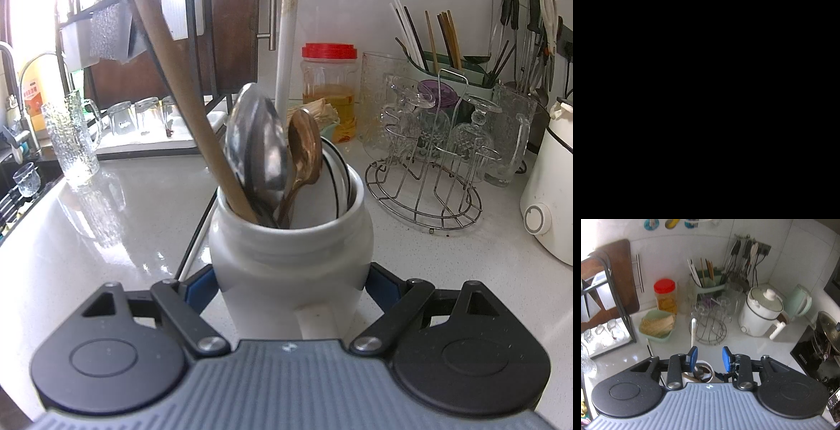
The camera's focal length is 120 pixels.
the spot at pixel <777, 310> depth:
0.45 meters
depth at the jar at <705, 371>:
0.28 meters
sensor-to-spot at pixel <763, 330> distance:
0.54 meters
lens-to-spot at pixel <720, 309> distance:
0.53 meters
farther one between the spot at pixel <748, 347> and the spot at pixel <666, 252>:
the spot at pixel <748, 347>
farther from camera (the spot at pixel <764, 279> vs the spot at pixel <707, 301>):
the spot at pixel <764, 279>
